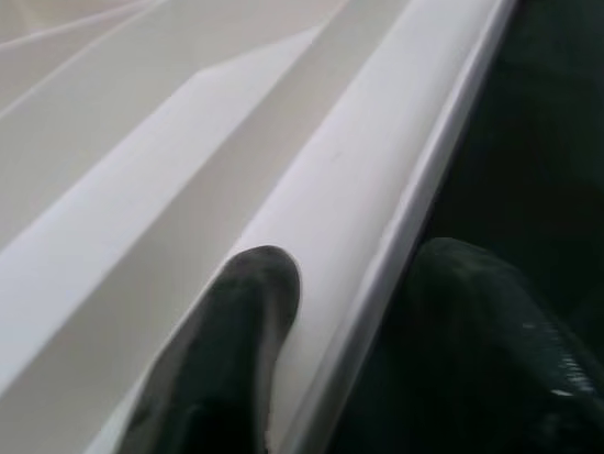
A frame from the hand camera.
Is point column 519, row 350 further away from the camera than point column 38, row 221?
Nope
Which sits closer to the camera, point column 232, row 259 or point column 323, row 35, in this frame?
point column 232, row 259
I want to know how far point column 279, row 265 is from the camera. (in millimetres)
89
